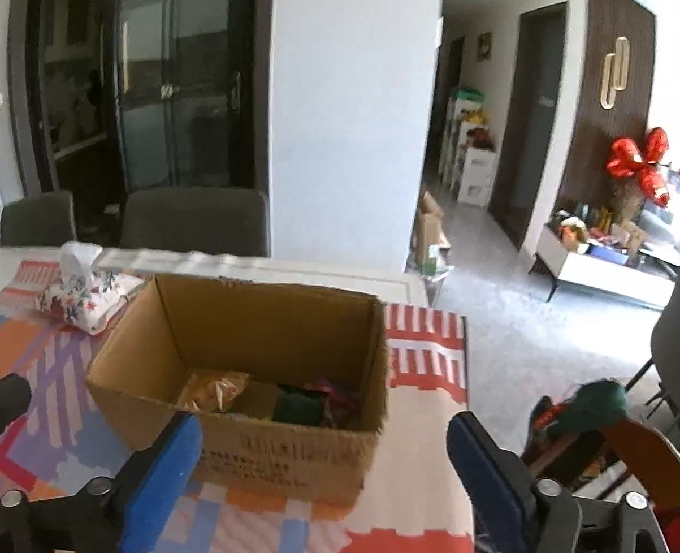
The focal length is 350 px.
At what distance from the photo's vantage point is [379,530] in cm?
25.8

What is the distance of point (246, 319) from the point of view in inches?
13.23

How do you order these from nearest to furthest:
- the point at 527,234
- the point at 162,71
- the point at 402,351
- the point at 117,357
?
the point at 117,357
the point at 402,351
the point at 162,71
the point at 527,234

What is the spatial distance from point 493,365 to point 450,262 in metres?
0.927

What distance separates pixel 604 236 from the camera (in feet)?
5.827

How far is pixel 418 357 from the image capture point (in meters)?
0.460

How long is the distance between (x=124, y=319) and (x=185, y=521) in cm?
19.8

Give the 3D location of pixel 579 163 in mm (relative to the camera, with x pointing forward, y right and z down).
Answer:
(1814, 1566, -789)

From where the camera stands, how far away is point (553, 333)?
1.692m

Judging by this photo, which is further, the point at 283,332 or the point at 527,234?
the point at 527,234

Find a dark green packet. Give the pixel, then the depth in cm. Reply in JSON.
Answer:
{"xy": [298, 407], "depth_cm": 31.9}

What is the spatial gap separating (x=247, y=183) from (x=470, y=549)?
1.458 metres

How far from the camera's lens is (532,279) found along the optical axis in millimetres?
2181

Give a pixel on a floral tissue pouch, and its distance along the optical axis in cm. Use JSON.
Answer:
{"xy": [84, 294], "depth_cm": 43.2}

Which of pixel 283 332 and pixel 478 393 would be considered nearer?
pixel 283 332

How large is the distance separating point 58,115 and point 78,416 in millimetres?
2770

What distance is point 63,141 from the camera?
1.906m

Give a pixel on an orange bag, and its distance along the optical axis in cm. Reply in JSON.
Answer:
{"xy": [214, 387], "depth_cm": 32.6}

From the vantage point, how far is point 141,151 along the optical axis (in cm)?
138.7

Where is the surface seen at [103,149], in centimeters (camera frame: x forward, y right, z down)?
(205.1, -173.5, -101.1)
